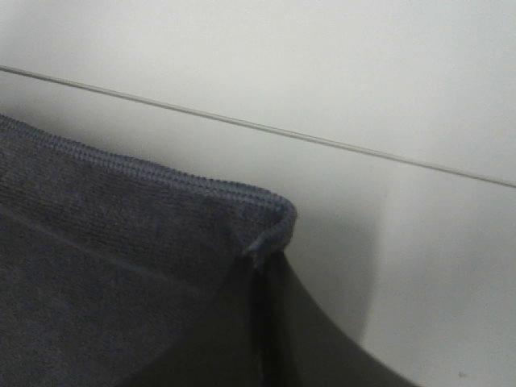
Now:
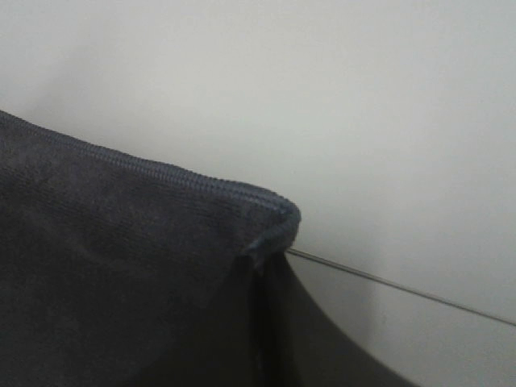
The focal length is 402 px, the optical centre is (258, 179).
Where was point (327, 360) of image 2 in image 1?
on the gripper
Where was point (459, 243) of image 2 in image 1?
[464, 109]
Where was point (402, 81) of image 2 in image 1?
out of view
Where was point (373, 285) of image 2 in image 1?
[369, 160]
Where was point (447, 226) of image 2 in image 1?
[452, 91]
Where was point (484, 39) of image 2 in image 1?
out of view
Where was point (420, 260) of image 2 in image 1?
[420, 130]
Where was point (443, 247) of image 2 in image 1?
[447, 114]
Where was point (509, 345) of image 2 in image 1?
[514, 208]
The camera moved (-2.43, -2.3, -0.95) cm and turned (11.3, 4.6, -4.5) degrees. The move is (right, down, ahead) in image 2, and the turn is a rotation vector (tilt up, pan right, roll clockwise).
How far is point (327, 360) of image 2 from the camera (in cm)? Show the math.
Match in image 1: it moves with the camera, so can't triangulate
Depth ≈ 6.7 cm
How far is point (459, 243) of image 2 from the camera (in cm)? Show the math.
Match in image 1: (464, 109)
Lens distortion: small
With the camera's turn undone = (464, 109) rotated by (-11.3, -4.6, 4.5) degrees = (424, 204)
Parallax in y = 204 - 243 = -39 px
Pixels from centre = 204 - 179 = 25 px
Depth = (focal length · move down - pixels from centre · move ahead) / parallax = (402 · (-2.3) - 25 · (-0.95)) / (-39) = (-924.6 - (-23.75)) / (-39) = -900.85 / (-39) = 23.1 cm
